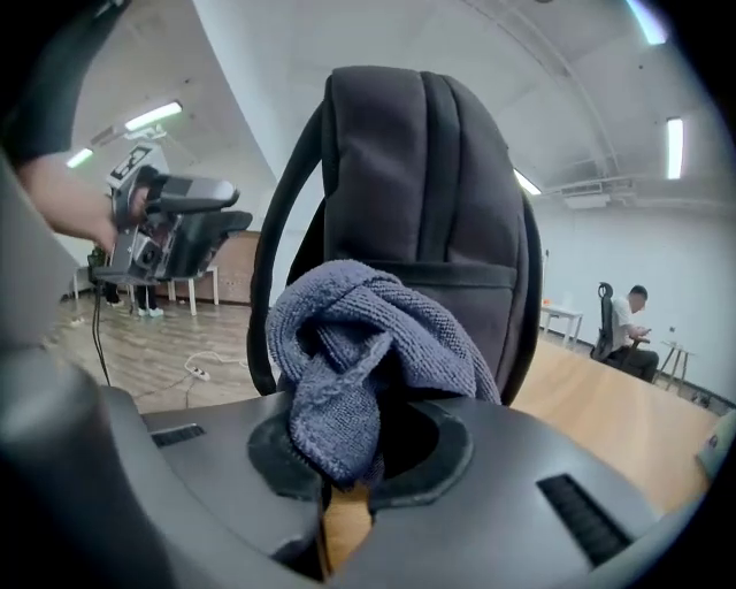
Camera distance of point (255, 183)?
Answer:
2565 millimeters
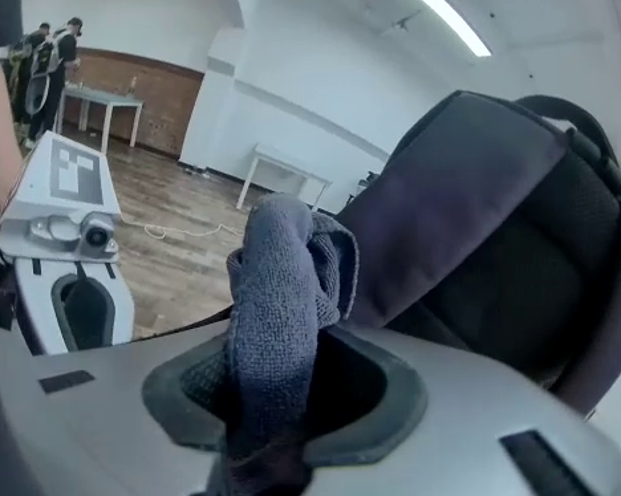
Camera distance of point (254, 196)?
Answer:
2860 millimeters
